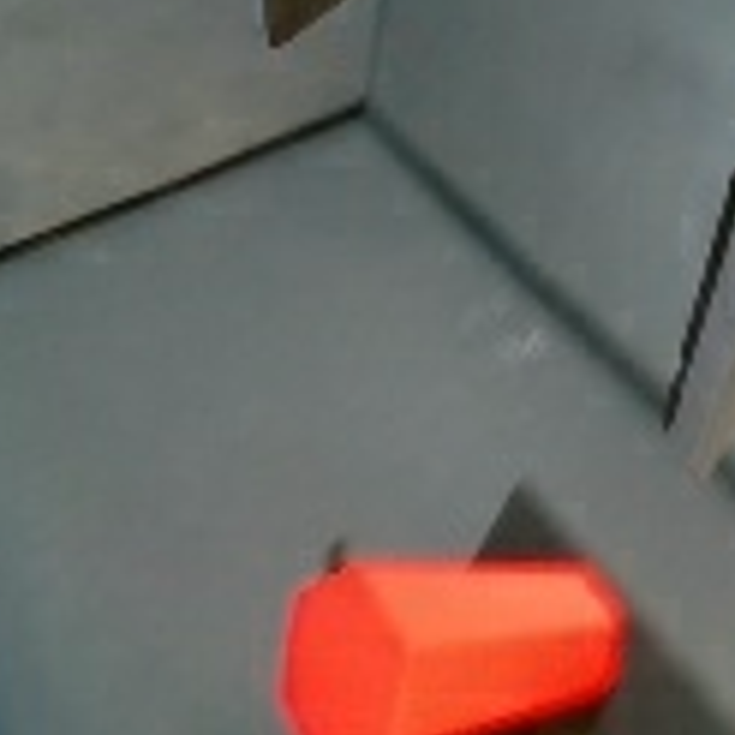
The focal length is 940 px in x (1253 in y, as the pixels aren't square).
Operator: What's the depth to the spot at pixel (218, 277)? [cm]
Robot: 49.4 cm
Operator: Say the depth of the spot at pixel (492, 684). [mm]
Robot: 262 mm
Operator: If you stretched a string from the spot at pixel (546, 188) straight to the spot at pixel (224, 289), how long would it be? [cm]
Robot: 18.3 cm
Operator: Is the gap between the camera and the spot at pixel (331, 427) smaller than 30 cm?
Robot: no
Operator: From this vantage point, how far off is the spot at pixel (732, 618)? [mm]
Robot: 399 mm
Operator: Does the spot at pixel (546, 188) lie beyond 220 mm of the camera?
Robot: yes
